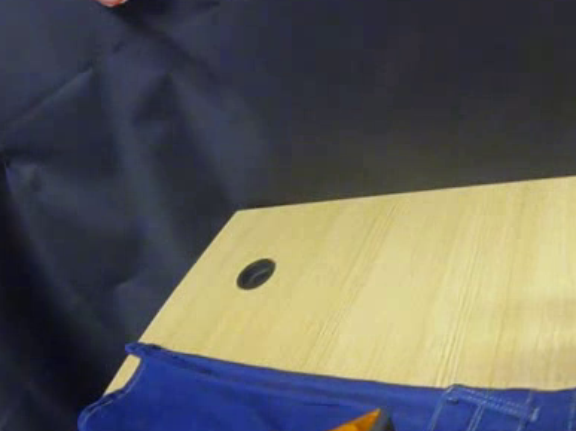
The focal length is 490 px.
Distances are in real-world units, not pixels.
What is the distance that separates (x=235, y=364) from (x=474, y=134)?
35.1cm

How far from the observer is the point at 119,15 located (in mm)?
528

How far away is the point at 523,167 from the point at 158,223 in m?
0.555

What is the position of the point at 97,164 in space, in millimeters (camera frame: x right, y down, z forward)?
(-312, -86, 711)

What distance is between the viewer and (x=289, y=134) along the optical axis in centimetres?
56.5

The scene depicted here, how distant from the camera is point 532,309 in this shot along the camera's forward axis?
32.3cm

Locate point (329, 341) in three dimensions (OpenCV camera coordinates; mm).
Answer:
(31, 124, 409)

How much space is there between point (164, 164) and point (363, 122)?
13.21 inches

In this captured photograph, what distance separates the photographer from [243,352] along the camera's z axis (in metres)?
0.454

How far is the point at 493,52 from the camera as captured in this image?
364mm

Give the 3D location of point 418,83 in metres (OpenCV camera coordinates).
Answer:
(0.119, -0.144, 0.429)

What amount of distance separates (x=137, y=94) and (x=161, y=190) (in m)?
0.173

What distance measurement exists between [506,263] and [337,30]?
0.290 m

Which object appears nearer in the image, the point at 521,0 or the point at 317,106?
the point at 521,0

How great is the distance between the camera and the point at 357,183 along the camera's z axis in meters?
0.586

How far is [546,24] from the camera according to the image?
0.319m

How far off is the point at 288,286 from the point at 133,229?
1.217ft

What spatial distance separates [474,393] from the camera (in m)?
0.287

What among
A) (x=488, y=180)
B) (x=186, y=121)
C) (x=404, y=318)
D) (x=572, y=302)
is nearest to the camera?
(x=572, y=302)

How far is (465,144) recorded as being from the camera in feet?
1.532

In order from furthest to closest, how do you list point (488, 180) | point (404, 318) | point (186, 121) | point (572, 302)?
point (186, 121)
point (488, 180)
point (404, 318)
point (572, 302)

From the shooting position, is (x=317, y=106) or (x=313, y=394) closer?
(x=313, y=394)

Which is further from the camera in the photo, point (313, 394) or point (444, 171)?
point (444, 171)
